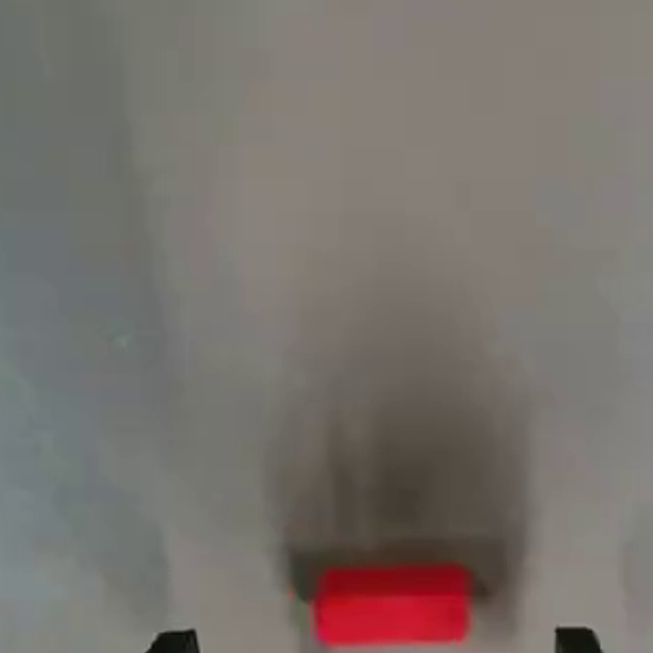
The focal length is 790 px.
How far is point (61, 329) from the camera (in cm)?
15.9
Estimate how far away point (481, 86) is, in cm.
14.4
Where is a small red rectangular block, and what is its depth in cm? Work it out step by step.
Pixel: (390, 605)
Opposite edges: (314, 607), (468, 603)
Size in pixels = sqrt((468 - 314)^2 + (607 - 603)^2) = 154 px
Actual size: about 3.2 cm
Depth = focal length * actual size / size in pixels = 790 * 3.2 / 154 = 16.4 cm
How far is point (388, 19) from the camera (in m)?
0.142
